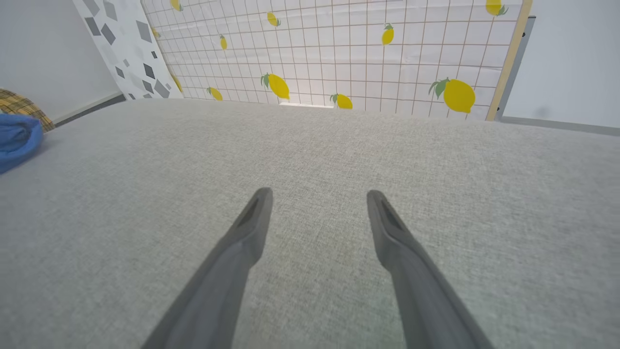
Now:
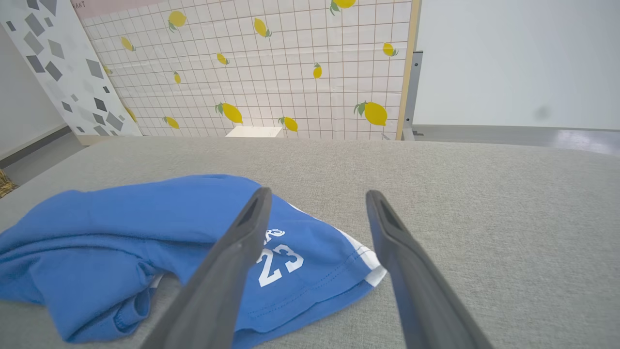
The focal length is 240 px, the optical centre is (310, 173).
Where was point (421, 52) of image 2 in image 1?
[533, 18]
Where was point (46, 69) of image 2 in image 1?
[102, 31]
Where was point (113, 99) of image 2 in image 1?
[160, 65]
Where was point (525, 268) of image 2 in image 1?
out of view
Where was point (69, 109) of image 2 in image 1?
[122, 75]
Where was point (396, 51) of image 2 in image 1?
[505, 9]
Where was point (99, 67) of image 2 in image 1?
[147, 29]
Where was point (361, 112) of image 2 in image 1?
[439, 93]
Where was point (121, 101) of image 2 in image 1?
[168, 68]
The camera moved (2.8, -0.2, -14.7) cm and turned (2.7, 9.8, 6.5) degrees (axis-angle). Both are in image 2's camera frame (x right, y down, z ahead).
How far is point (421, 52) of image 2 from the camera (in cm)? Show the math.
Match in image 1: (533, 18)
Lens distortion: too large to triangulate
Depth: about 85.5 cm
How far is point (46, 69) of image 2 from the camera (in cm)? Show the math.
Match in image 1: (102, 31)
Lens distortion: too large to triangulate
Depth: about 108.9 cm
